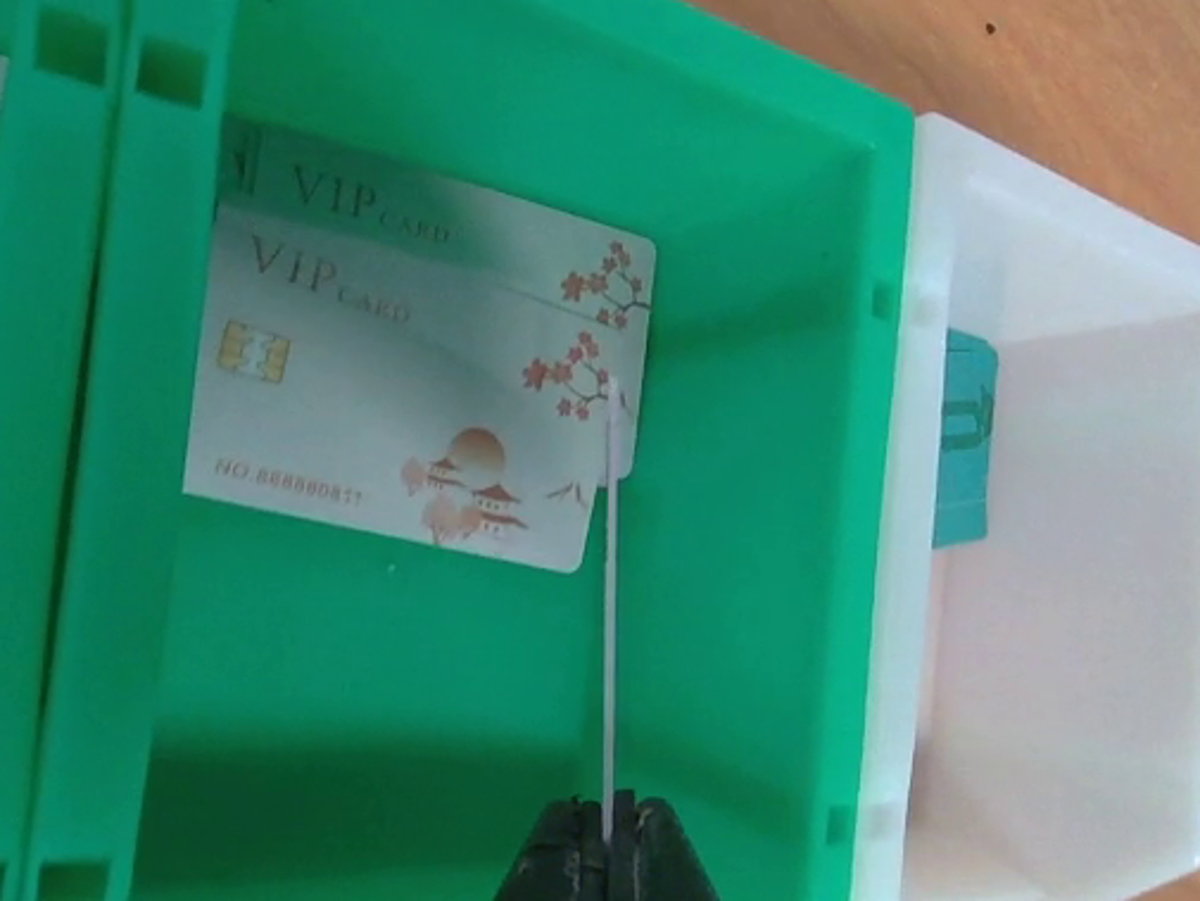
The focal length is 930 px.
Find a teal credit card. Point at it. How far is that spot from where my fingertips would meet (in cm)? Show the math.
Where the fingertips would meet: pixel (607, 852), depth ≈ 9.5 cm
Teal credit card: pixel (970, 357), depth ≈ 26.2 cm
Forward = object depth - fingertip depth = 26.2 - 9.5 = 16.7 cm
Right of the fingertips ≈ 10.4 cm
Down from the fingertips ≈ -8.1 cm
Total distance = sqrt(forward^2 + right^2 + down^2) = sqrt(16.7^2 + 10.4^2 + (-8.1)^2) = 21.3 cm
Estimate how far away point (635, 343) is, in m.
0.206
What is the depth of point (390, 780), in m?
0.193
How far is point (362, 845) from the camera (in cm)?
19.0
